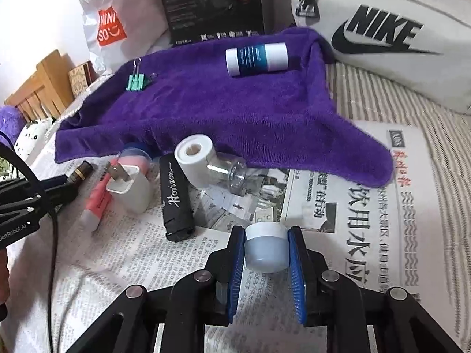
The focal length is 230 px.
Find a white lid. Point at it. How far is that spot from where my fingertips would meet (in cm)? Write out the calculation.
Where the fingertips would meet: pixel (268, 237), depth ≈ 12.9 cm
White lid: pixel (265, 251), depth ≈ 10.2 cm
Forward = object depth − fingertip depth = 10.2 − 12.9 = -2.7 cm
Right of the fingertips ≈ -0.2 cm
Down from the fingertips ≈ -0.1 cm
Distance = √(forward² + right² + down²) = √((-2.7)² + (-0.2)² + (-0.1)²) = 2.7 cm
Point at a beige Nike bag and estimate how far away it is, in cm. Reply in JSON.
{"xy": [408, 26], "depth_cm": 17.6}
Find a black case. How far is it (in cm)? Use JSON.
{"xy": [176, 201], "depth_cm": 14.8}
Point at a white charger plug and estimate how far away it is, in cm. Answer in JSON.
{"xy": [130, 188], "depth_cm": 14.1}
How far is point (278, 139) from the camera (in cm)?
15.7
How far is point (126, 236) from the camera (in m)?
0.144
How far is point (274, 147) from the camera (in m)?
0.162
